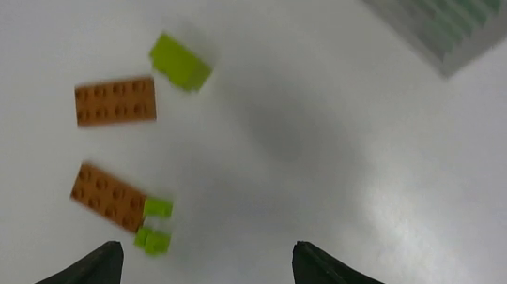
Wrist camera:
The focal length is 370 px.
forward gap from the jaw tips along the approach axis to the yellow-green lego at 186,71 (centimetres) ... 13.3
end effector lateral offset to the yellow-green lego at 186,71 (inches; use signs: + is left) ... +0.5
